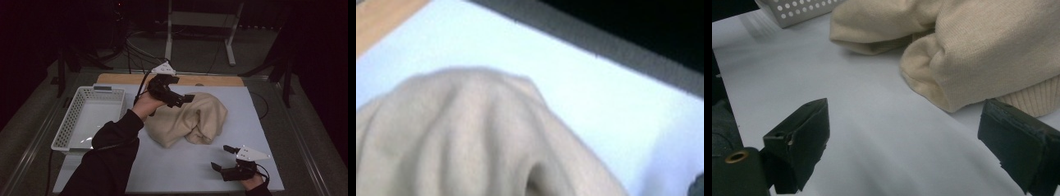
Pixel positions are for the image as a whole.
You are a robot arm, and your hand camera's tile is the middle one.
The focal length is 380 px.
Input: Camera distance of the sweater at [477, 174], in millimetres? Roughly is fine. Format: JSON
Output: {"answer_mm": 226}
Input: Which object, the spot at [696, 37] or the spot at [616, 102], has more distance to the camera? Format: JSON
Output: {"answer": "spot at [696, 37]"}
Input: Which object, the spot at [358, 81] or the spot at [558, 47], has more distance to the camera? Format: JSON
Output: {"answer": "spot at [558, 47]"}
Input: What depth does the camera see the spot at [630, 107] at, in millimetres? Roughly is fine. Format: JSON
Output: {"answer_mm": 471}
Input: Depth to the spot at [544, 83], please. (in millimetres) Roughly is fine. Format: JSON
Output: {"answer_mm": 473}
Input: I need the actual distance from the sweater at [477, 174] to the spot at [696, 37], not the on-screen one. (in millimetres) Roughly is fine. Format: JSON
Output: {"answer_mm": 1115}
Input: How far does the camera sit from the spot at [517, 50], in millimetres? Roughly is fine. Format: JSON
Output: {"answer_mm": 505}
